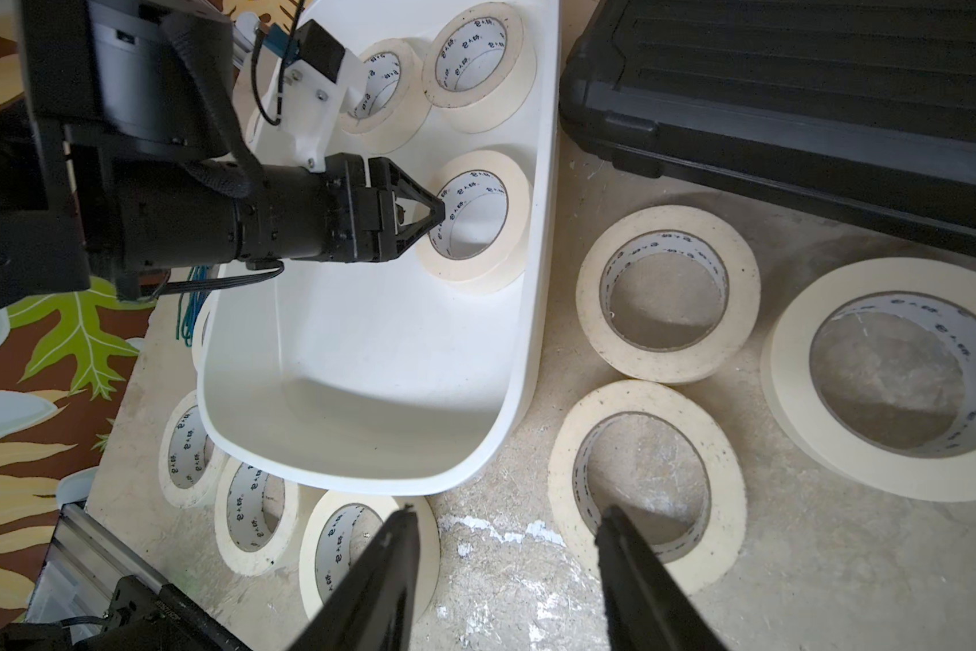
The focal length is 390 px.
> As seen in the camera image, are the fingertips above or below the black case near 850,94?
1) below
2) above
1
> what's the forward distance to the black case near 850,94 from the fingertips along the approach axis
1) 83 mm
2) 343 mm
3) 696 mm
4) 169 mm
4
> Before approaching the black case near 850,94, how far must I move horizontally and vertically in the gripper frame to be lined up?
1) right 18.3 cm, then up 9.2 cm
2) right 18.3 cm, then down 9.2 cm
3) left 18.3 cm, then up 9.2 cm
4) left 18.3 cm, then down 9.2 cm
1
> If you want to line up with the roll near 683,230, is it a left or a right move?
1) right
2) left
1
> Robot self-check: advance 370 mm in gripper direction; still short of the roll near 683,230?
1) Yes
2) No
2
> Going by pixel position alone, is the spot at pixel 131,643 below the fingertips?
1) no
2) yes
2
